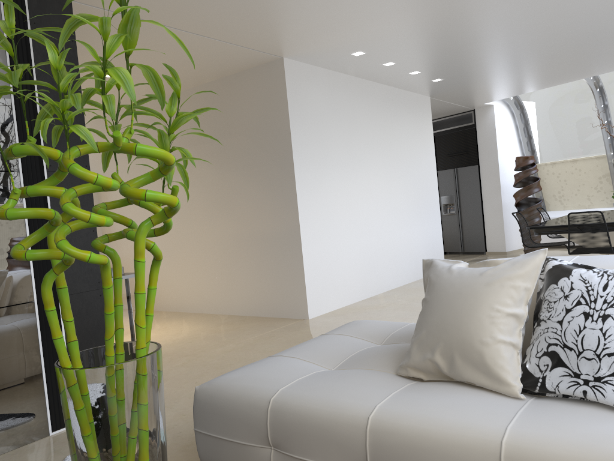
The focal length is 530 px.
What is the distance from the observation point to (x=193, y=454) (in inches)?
108

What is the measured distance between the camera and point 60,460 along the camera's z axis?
2.83 m

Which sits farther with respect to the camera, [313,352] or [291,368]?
[313,352]

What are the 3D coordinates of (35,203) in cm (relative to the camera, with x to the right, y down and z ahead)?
(-164, -16, 321)

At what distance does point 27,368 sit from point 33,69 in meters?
1.79

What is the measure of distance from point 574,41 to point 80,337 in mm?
6213

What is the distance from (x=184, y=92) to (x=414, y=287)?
4053 mm

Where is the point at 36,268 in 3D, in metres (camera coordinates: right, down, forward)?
(-1.63, 0.23, 3.19)

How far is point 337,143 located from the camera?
6.58m

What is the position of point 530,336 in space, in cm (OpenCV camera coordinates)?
(89, 42, 211)

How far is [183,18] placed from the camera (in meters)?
4.46

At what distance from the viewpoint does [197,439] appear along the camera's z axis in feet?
7.82

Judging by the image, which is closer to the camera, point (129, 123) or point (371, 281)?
point (371, 281)

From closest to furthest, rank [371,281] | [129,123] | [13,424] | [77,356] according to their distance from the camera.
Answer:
[77,356], [13,424], [371,281], [129,123]

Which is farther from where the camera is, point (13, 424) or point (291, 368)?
point (13, 424)

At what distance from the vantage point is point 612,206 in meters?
10.1

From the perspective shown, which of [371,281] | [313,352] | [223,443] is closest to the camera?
[223,443]

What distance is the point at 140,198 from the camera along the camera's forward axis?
950mm

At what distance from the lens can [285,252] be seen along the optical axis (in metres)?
6.05

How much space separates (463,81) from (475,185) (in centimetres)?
325

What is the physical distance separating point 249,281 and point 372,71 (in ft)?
10.2

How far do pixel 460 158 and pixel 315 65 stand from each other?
5.59 metres

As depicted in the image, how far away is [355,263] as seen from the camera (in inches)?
265
